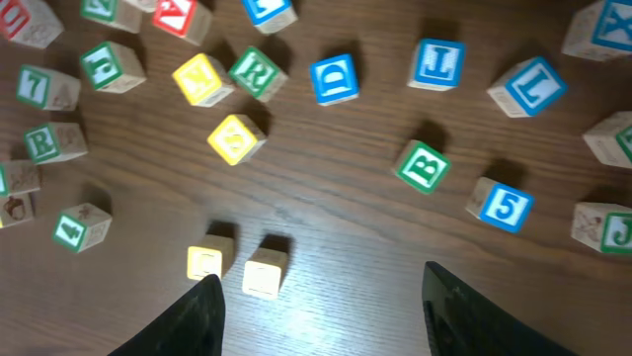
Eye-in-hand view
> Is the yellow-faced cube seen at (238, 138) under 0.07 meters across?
yes
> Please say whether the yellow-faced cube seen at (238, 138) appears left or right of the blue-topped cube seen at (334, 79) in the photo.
left
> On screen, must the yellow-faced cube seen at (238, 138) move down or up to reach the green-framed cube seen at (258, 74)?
up
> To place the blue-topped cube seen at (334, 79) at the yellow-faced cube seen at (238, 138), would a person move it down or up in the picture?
down
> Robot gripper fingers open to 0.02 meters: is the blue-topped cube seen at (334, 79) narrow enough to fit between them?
no
